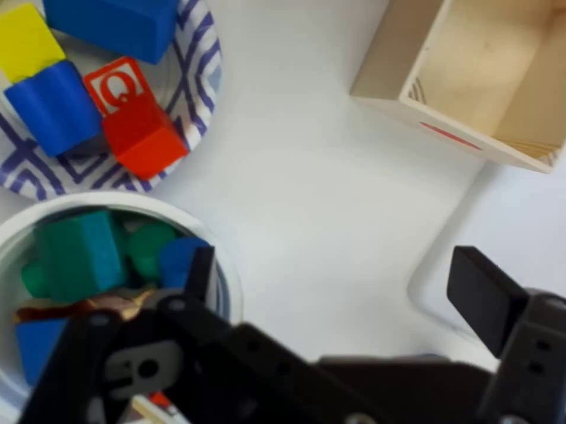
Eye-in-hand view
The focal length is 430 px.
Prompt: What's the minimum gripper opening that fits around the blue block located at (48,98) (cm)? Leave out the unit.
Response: 3.5

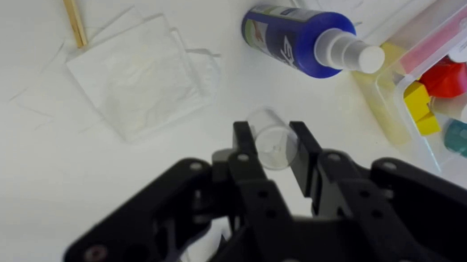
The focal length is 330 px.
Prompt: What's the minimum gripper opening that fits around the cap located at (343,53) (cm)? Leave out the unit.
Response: 2.3

